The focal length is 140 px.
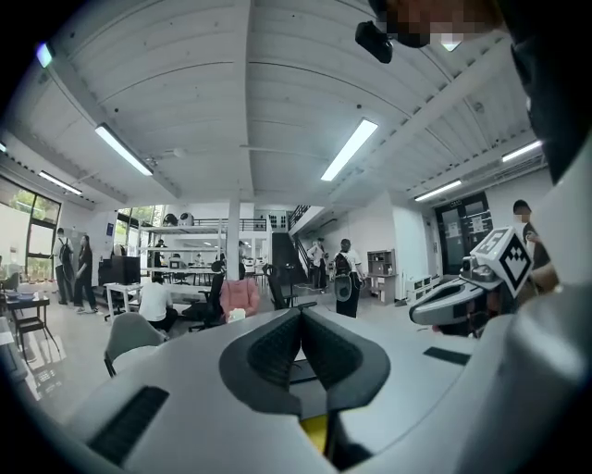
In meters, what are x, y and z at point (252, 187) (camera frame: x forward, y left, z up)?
(2.713, 0.959, 1.062)

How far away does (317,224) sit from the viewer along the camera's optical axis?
5.336 meters

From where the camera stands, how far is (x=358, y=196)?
11.907 ft

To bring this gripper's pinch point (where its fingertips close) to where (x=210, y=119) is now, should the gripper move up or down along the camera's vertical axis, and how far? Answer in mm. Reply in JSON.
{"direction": "up", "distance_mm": 1512}

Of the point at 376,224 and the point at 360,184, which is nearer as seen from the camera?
the point at 360,184

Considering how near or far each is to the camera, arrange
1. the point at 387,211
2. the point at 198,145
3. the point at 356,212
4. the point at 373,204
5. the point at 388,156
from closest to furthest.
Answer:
1. the point at 198,145
2. the point at 388,156
3. the point at 387,211
4. the point at 373,204
5. the point at 356,212

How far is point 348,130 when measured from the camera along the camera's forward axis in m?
1.556

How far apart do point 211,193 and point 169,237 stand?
218.62 inches

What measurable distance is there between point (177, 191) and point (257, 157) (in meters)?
2.249

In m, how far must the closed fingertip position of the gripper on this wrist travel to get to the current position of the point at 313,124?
2.061

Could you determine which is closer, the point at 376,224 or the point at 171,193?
the point at 171,193

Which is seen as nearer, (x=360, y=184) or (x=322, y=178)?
(x=322, y=178)

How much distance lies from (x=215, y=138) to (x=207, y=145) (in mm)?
223

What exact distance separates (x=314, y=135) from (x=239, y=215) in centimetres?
223.9

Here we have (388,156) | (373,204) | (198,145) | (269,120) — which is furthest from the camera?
(373,204)

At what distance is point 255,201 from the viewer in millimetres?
3150

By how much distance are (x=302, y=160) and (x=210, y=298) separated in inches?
103.04

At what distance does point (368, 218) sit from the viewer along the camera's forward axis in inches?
149.02

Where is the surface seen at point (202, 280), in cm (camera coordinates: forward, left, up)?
(408.6, 325.7, -142.2)

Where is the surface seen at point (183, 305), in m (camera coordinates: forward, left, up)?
(1.887, 1.990, -1.163)

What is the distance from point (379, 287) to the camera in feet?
10.255

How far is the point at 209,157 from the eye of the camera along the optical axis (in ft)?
6.227

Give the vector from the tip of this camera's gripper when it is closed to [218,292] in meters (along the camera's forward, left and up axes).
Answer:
(1.746, 1.200, -0.742)

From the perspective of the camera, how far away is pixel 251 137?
164.9 cm

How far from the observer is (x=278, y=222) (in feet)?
19.907

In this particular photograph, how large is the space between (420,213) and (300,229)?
3.946 m

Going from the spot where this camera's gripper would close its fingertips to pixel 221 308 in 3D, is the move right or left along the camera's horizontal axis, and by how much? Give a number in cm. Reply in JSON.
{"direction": "left", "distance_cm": 117.9}
